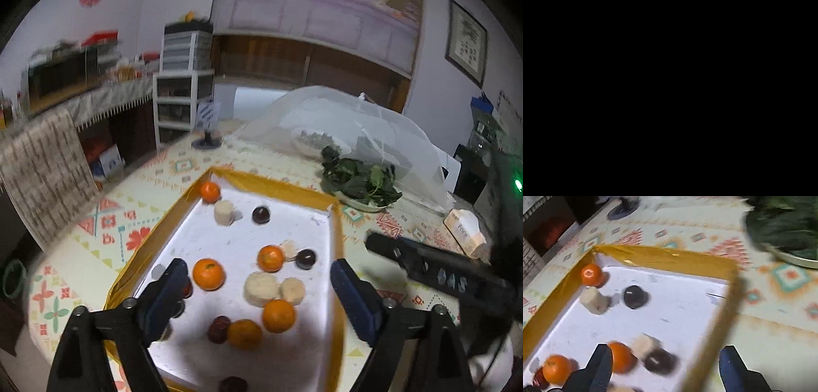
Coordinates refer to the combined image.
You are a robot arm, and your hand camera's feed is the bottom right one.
Tell me how wide the dark fruit at <635, 296> is. Give it in inches. Tell me briefly.
Answer: Close to 1.2 inches.
